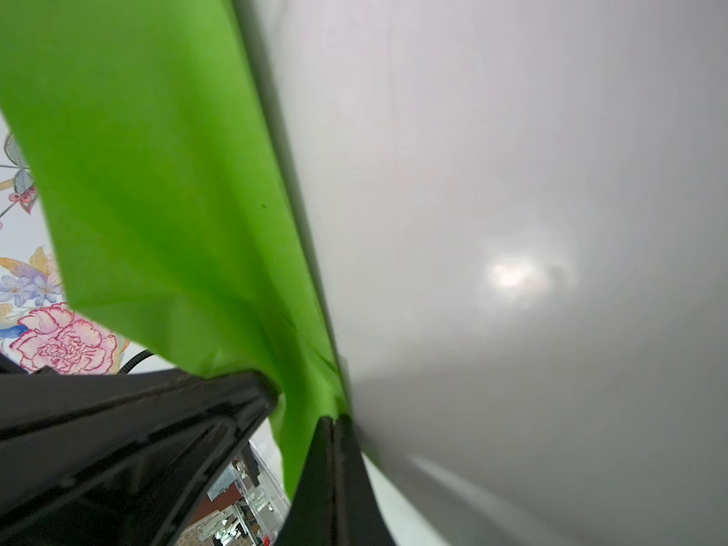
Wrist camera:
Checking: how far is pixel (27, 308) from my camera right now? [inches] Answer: 17.6 in.
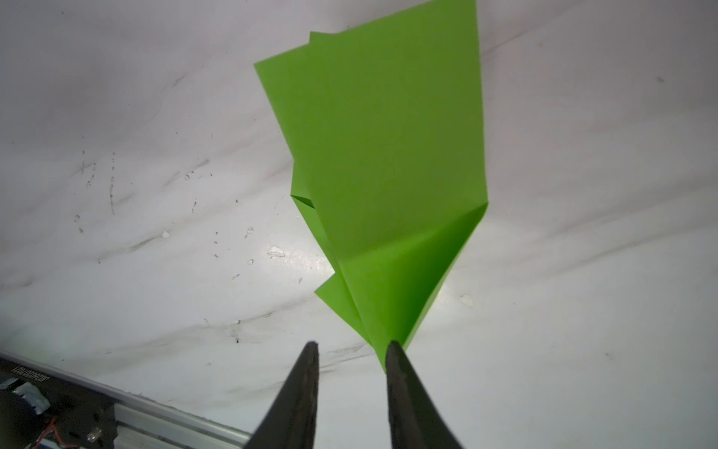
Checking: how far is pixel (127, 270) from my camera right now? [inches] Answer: 8.5 in.
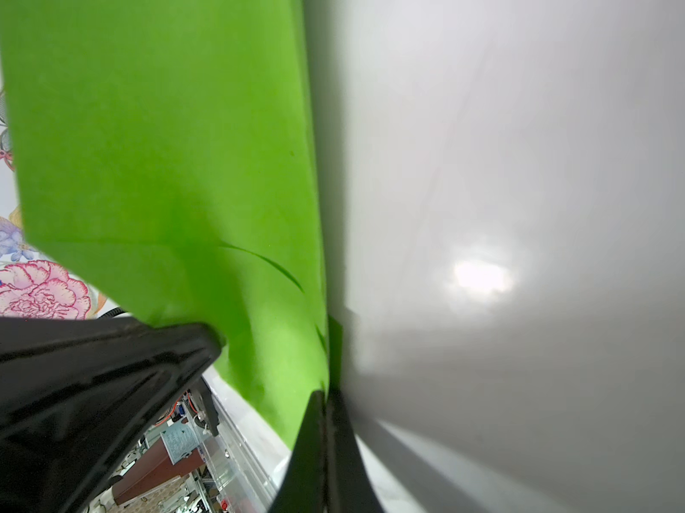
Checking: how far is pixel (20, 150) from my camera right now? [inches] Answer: 2.5 in.
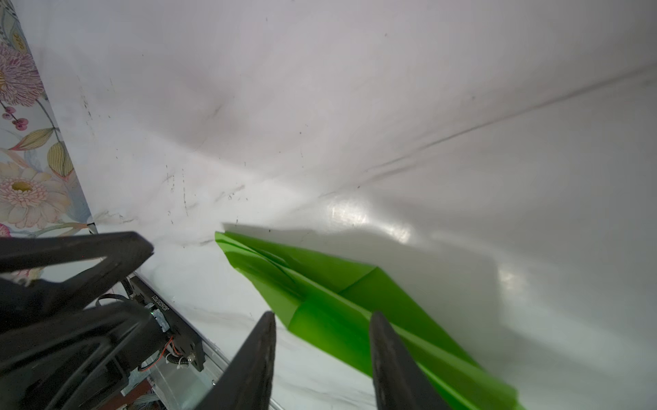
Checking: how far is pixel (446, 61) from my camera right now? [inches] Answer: 3.2 in.
